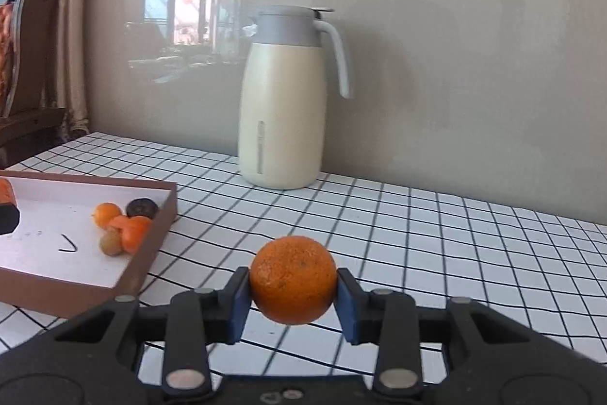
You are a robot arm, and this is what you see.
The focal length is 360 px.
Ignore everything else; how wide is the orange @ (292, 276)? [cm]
3.1 cm
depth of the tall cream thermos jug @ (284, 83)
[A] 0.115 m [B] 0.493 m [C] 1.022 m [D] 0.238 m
[B]
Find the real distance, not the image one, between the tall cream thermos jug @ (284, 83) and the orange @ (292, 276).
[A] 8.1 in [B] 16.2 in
[B]
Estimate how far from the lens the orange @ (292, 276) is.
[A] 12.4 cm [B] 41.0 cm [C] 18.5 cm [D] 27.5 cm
[A]
